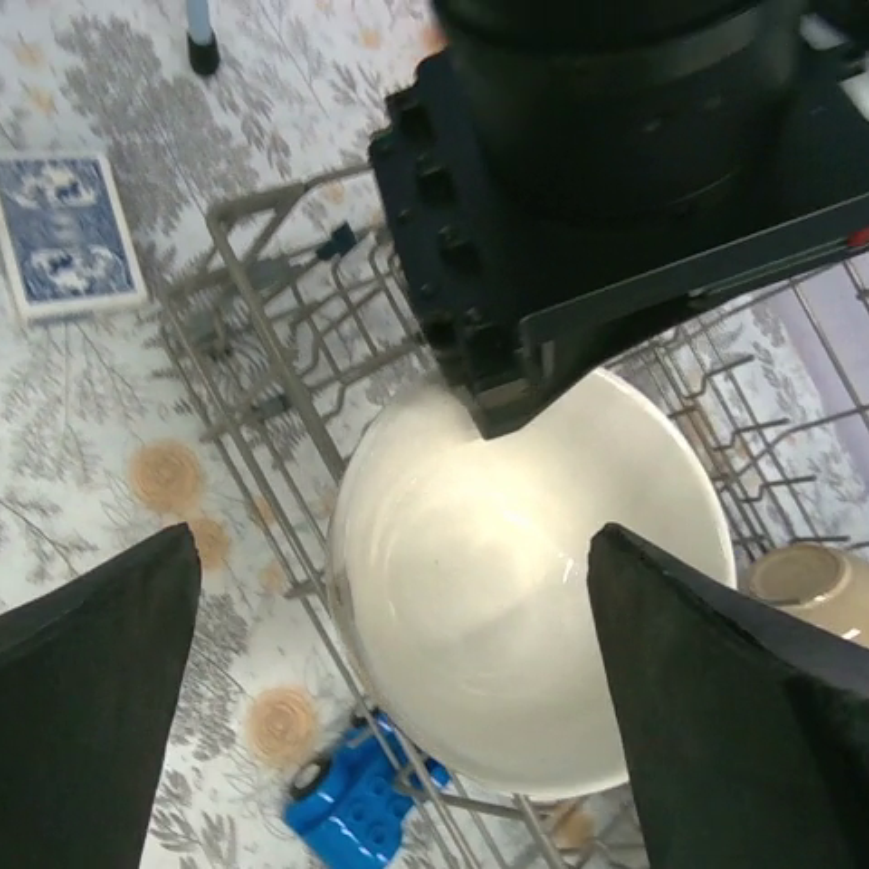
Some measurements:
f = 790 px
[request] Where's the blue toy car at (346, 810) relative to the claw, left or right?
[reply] Left, that's it.
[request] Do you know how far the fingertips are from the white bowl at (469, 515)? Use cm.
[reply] Something like 10.9 cm.
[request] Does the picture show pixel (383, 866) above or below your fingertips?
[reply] Pixel (383, 866) appears below the fingertips in the picture.
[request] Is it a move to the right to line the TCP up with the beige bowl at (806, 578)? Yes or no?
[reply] yes
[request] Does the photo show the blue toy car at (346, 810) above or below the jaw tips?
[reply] In the photo, the blue toy car at (346, 810) is below the jaw tips.
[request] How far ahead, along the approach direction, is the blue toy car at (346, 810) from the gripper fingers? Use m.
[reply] About 0.026 m, forward only.
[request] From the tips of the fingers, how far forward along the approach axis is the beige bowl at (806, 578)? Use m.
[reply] The beige bowl at (806, 578) is 0.162 m ahead.
